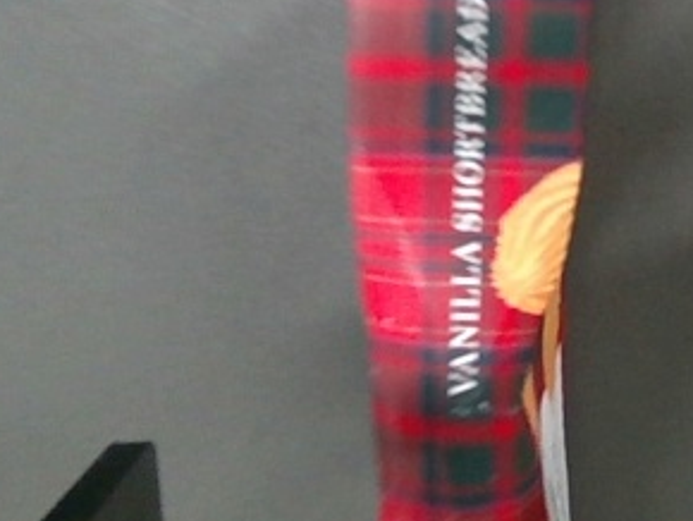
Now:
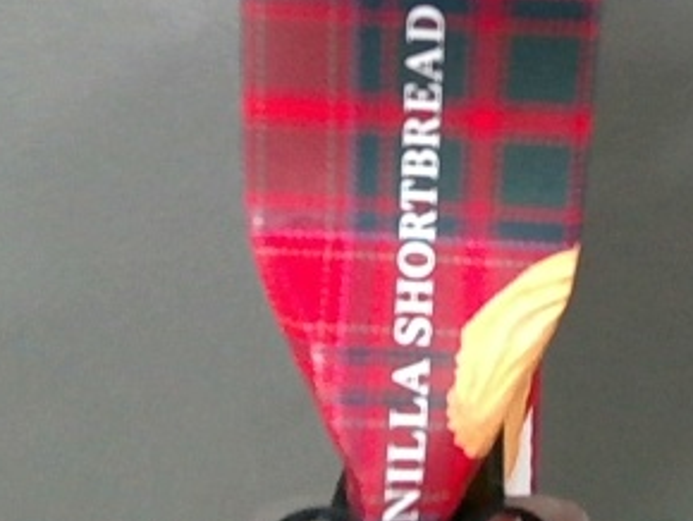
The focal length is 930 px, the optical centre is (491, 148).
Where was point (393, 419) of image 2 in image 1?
moved
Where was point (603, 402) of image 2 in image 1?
[655, 412]
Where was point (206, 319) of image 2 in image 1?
[207, 344]
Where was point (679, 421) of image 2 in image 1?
out of view
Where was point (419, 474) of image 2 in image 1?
moved
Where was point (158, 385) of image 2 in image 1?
[159, 423]
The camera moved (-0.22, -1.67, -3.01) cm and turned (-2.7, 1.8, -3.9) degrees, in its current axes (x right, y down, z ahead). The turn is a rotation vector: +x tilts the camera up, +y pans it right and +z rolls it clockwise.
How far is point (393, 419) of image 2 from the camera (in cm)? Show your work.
In image 1: it moved, so can't triangulate
Depth ≈ 11.1 cm
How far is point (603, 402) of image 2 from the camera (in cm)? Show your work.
In image 1: (655, 412)
Lens distortion: small
With the camera's turn undone = (655, 412) rotated by (2.7, -1.8, 3.9) degrees = (607, 373)
Disparity in y = 373 - 402 = -29 px
Pixels from centre = 373 - 148 = 225 px
Depth = (focal length · move down - pixels from centre · move ahead) / disparity = (930 · (-1.67) - 225 · (-3.01)) / (-29) = (-1553.1 - (-677.25)) / (-29) = -875.85 / (-29) = 30.2 cm
